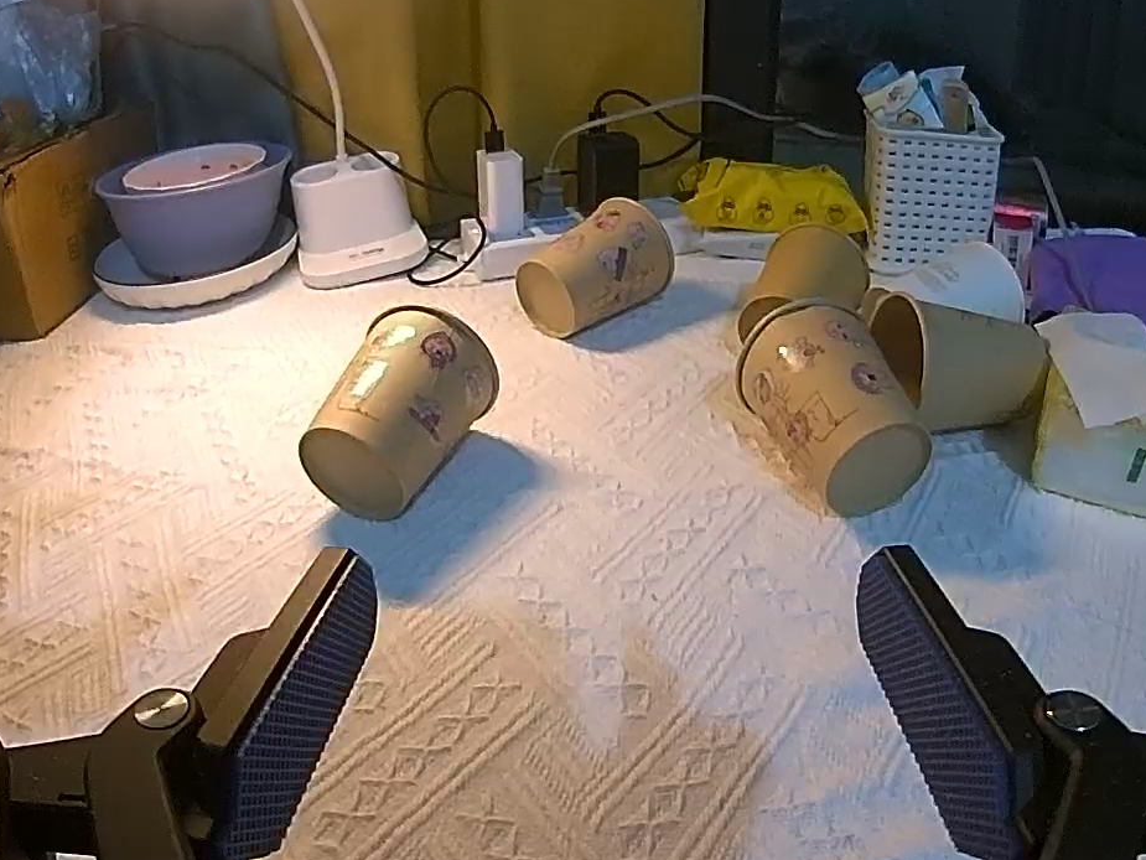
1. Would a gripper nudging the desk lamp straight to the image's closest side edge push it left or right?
left
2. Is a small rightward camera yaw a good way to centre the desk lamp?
no
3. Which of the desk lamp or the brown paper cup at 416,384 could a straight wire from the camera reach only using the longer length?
the desk lamp
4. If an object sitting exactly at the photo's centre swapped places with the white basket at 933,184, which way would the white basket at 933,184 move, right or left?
left
